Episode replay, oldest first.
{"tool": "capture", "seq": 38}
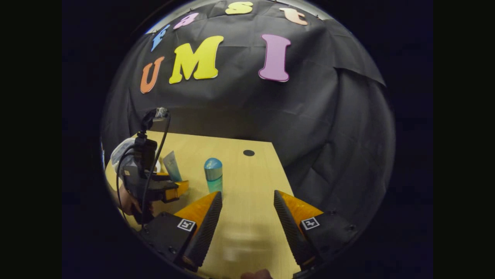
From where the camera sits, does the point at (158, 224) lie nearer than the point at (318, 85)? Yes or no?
yes

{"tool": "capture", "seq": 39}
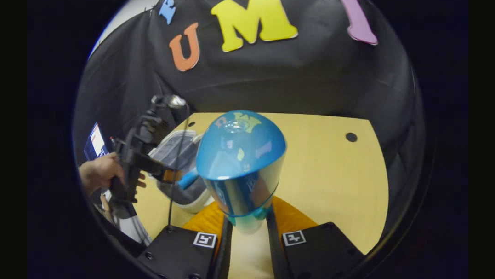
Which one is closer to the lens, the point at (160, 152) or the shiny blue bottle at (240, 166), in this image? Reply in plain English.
Closer: the shiny blue bottle at (240, 166)

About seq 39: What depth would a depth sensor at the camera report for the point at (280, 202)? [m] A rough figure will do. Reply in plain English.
Estimated at 0.12 m.

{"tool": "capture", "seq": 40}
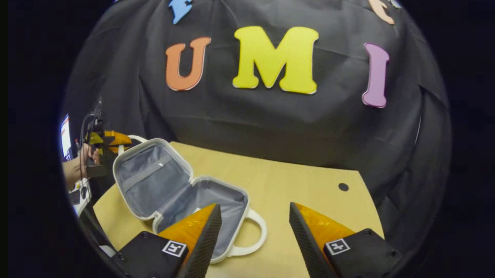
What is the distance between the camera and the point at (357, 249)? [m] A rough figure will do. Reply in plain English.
That's 0.06 m.

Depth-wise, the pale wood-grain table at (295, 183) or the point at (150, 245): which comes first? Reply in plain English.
The point at (150, 245), by the look of it.

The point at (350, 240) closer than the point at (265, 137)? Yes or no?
yes

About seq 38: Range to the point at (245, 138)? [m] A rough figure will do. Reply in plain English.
Its depth is about 0.81 m.

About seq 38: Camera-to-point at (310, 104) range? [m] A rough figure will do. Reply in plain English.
About 0.70 m from the camera.

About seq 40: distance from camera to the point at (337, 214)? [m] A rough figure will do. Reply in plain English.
I'd estimate 0.50 m.

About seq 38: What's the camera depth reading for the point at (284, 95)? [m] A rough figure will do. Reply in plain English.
It's 0.67 m away.

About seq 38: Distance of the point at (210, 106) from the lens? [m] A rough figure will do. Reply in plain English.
The camera is 0.70 m from the point at (210, 106).

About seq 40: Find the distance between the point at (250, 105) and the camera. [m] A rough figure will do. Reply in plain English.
Depth: 0.78 m.

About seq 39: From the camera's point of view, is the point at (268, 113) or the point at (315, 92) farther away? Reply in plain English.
The point at (268, 113) lies farther out.

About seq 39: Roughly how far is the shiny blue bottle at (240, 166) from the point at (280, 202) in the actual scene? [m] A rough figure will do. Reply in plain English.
Just about 0.08 m.

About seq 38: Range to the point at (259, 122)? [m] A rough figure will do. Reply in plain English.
It's roughly 0.75 m from the lens.

